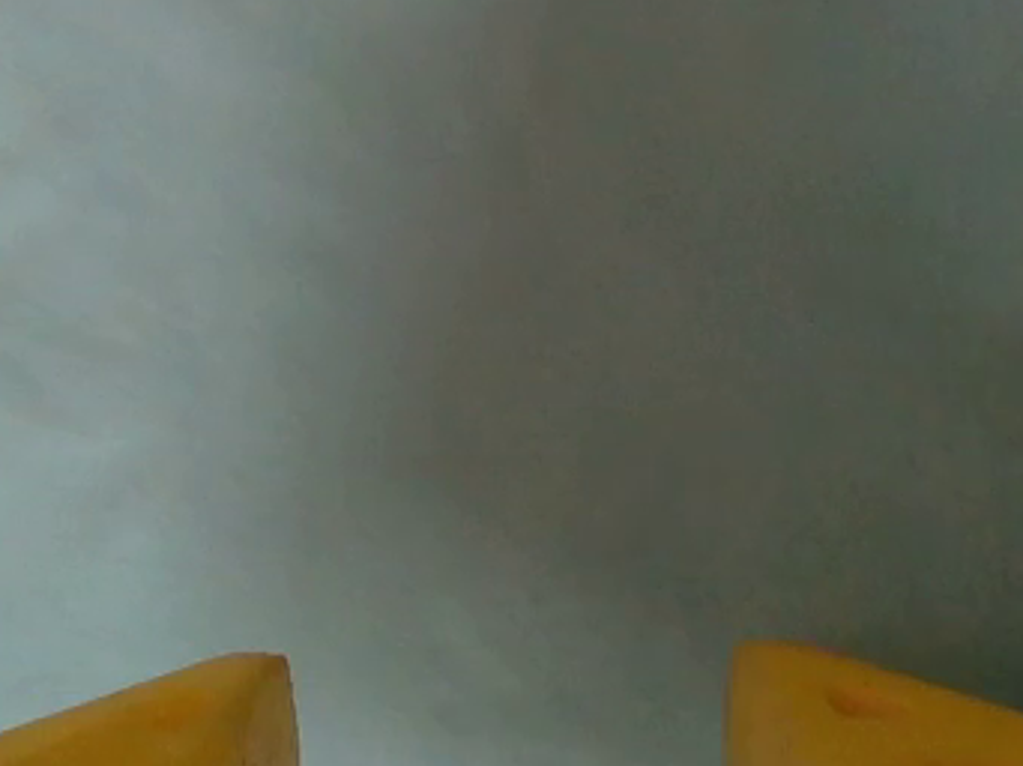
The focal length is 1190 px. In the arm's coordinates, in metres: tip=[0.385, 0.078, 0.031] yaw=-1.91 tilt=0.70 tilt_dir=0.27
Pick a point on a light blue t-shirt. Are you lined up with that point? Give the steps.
Light blue t-shirt: pixel (124, 85)
Where the gripper would land if lowered vertically: (586, 666)
Offset right in the image: about -0.052 m
Offset up in the image: about 0.061 m
Image right, in the arm's axes = (cos(yaw), sin(yaw)) = (cos(-1.91), sin(-1.91)) = (-0.333, -0.943)
Image up, in the arm's axes = (-sin(yaw), cos(yaw)) = (0.943, -0.333)
Move = offset right * image right + offset up * image up = -0.052 * (-0.333, -0.943) + 0.061 * (0.943, -0.333) = (0.075, 0.029) m
Target = tip + move = (0.385, 0.078) + (0.075, 0.029) = (0.460, 0.107) m
Distance to move = sqrt(0.075^2 + 0.029^2) = 0.080 m
Lined up (within 0.02 m)? 0.080 >= 0.02, so no
